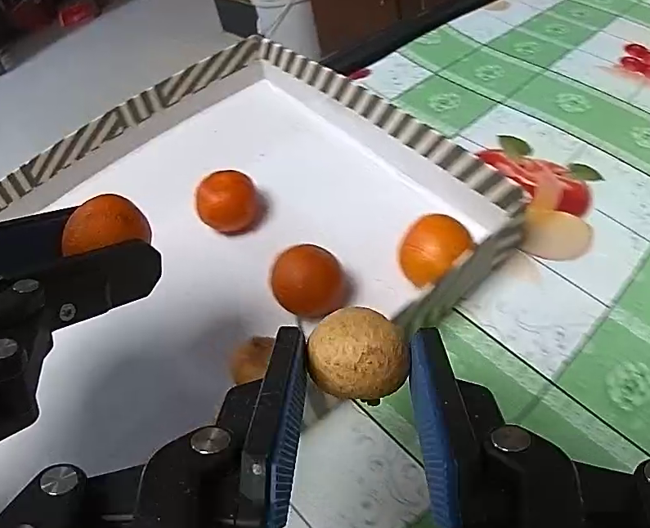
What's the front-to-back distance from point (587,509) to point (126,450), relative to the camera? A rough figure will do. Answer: roughly 5 inches
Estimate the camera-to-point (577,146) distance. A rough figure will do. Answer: roughly 10 inches
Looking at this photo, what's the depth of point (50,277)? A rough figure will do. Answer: roughly 5 inches
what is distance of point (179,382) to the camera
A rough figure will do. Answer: roughly 8 inches
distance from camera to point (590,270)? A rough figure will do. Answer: roughly 8 inches
